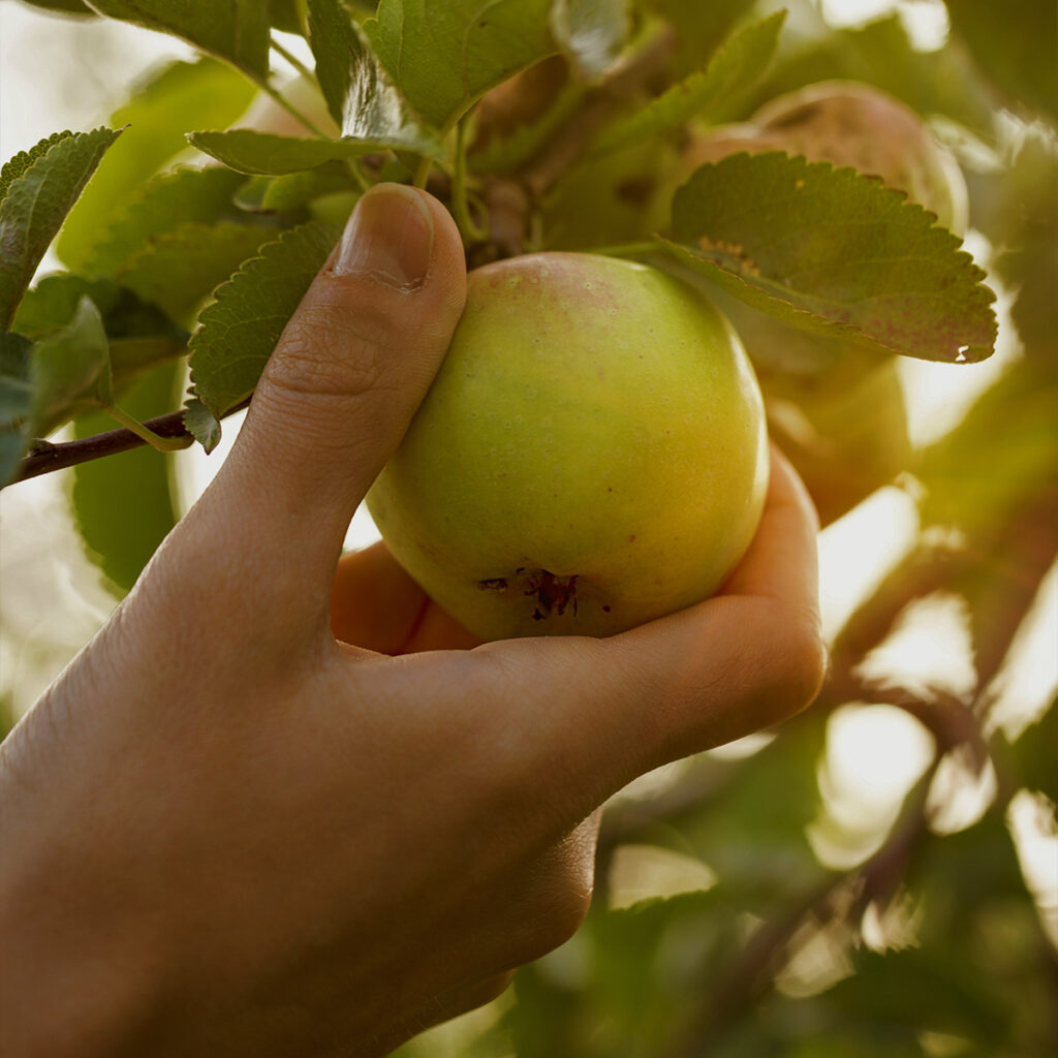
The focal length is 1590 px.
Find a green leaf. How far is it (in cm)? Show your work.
Location: (834, 257)
Edges: (678, 190), (993, 323)
Span in pixels = √((993 − 678)² + (323 − 190)²) = 342 px
Real span ≈ 5.6 cm
Distance from the camera = focal length × real span ÷ span in pixels = 1590 × 5.6 ÷ 342 = 26.0 cm
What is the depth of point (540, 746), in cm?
24.2
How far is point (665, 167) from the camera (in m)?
0.34
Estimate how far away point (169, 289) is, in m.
0.28
